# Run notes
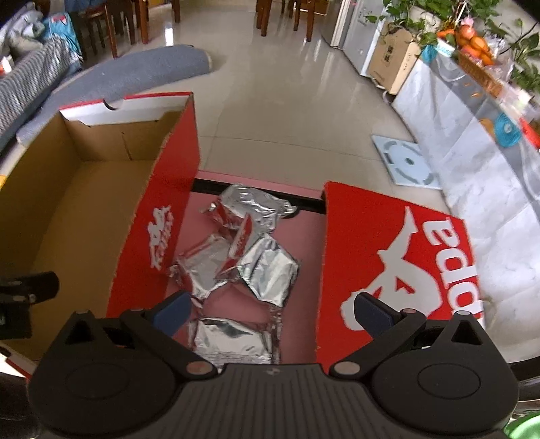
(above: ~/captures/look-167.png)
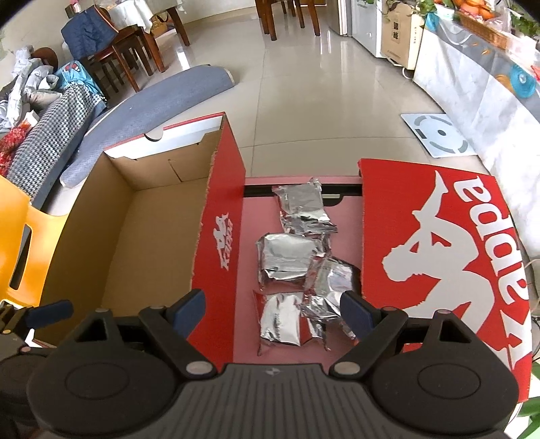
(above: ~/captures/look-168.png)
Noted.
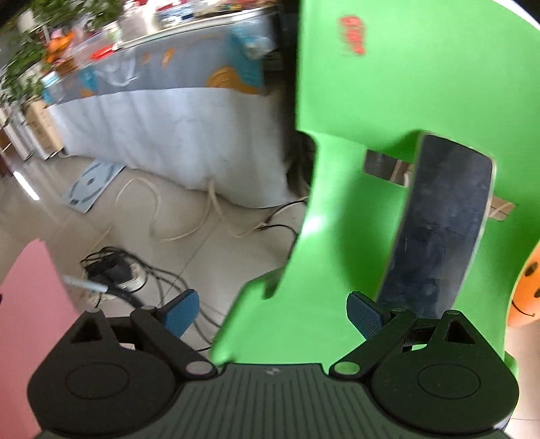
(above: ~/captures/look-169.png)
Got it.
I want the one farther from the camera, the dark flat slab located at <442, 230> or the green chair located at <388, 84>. The dark flat slab is further.
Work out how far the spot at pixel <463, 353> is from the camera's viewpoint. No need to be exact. Around 0.05 metres.
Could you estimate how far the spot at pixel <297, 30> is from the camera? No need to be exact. I'd estimate 0.26 metres.
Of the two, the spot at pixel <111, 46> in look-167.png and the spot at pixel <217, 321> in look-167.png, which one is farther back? The spot at pixel <111, 46> in look-167.png lies farther out.
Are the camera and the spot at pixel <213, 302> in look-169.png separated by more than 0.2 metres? Yes.
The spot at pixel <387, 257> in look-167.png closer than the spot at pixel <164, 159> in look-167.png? No.
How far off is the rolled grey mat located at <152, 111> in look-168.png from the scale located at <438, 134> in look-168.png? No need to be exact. Around 1.24 metres, point to point.
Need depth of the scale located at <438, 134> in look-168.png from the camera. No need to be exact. 0.73 metres from the camera.
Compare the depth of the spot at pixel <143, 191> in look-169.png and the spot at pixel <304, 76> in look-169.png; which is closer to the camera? The spot at pixel <304, 76> in look-169.png is closer.
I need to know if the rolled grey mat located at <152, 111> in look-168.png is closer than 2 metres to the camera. Yes.
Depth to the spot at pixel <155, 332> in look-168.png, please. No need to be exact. Looks like 0.07 metres.
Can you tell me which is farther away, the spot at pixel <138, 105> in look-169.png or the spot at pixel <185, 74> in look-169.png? The spot at pixel <138, 105> in look-169.png is the farther one.
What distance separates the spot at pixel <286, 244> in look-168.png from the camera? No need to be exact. Maybe 0.29 metres.
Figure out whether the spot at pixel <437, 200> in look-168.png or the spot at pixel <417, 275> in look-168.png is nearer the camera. the spot at pixel <417, 275> in look-168.png
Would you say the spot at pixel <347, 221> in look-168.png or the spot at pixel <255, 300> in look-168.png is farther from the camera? The spot at pixel <347, 221> in look-168.png lies farther out.
